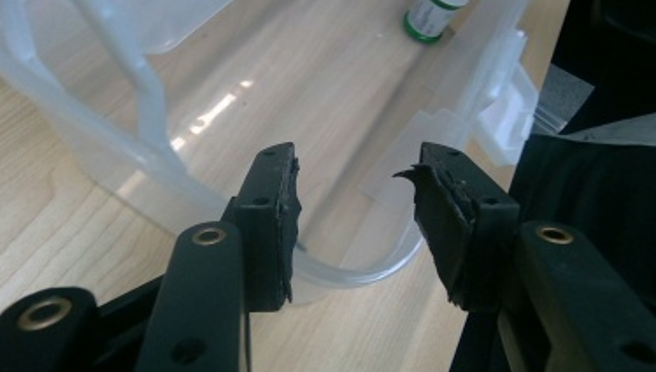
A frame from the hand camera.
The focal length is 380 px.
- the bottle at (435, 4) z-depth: 0.309 m
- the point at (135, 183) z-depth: 0.222 m
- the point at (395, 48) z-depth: 0.333 m
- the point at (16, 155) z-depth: 0.214 m
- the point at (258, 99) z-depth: 0.273 m
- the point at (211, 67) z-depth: 0.273 m
